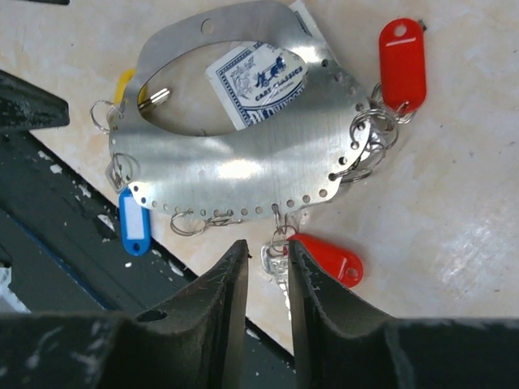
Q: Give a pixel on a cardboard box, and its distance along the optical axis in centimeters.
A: No cardboard box in view.
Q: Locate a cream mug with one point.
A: Not in view.
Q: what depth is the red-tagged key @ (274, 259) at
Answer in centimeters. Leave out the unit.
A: 21.7
